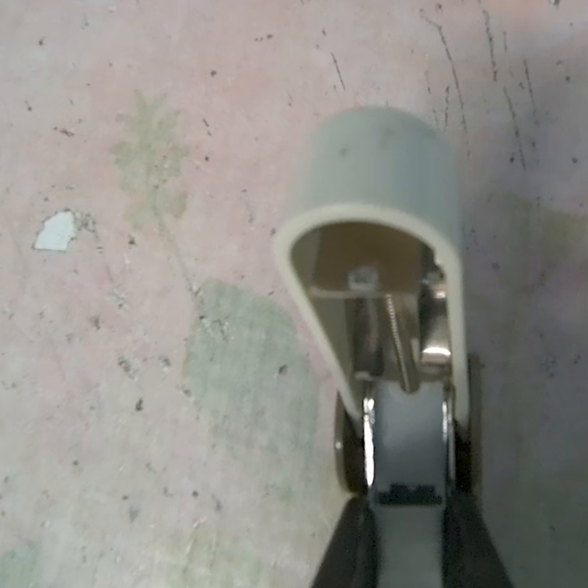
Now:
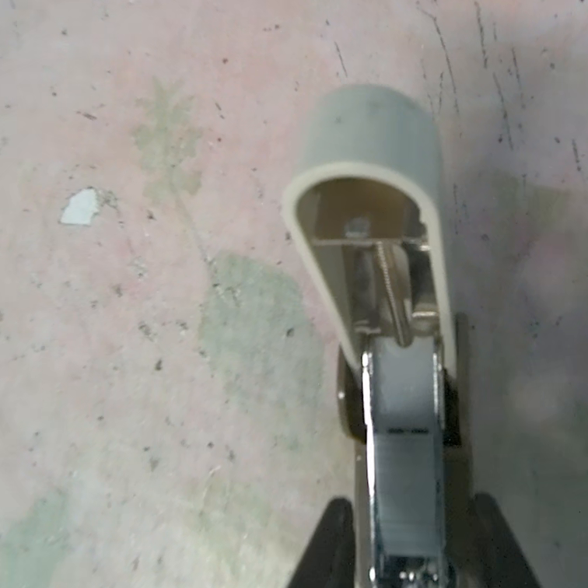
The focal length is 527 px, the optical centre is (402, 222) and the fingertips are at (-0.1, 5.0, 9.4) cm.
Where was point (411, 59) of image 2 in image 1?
[415, 71]
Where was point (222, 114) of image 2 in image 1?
[209, 131]
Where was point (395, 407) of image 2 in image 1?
[399, 460]
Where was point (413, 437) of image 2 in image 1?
[417, 498]
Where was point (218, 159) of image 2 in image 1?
[205, 180]
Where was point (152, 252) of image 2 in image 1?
[133, 280]
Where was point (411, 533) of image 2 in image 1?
out of view
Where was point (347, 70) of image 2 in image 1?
[345, 83]
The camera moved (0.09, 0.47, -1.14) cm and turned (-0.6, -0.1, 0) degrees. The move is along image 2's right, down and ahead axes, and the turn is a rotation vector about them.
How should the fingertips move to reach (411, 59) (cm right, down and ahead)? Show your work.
In image 1: (415, 71)
Lens distortion: small
Corrected for the turn = (415, 71) rotated by (0.6, 0.1, 0) degrees = (416, 65)
Shift in y = 65 - 59 = 6 px, too small to triangulate
Depth by eye: about 14.3 cm
Right of the camera: about 0.2 cm
Down from the camera: about -4.2 cm
Offset = (right, down, depth) - fingertips = (0.2, -4.2, 14.3) - (-0.1, 5.0, 9.4) = (0.3, -9.2, 4.9) cm
Between the fingers? no
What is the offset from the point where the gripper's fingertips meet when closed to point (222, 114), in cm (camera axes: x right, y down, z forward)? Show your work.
In image 1: (209, 131)
Lens distortion: small
Corrected for the turn = (209, 131) rotated by (0.6, 0.1, 0) degrees = (210, 125)
Shift in x = 210 - 222 = -12 px
Pixels from centre = 210 - 402 = -192 px
Depth = (focal length * move right - pixels from centre * move ahead) / shift = (527 * 0.09 - (-192) * (-1.14)) / (-12) = (47.43 - 218.88) / (-12) = -171.45 / (-12) = 14.3 cm
Right of the camera = (x - centre x) * depth / focal length = (222 - 402) * 14.3 / 527 = -4.9 cm
Down from the camera = (y - centre y) * depth / focal length = (114 - 222) * 14.3 / 527 = -2.9 cm
Offset = (right, down, depth) - fingertips = (-4.9, -2.9, 14.3) - (-0.1, 5.0, 9.4) = (-4.8, -7.9, 4.9) cm
Between the fingers? no
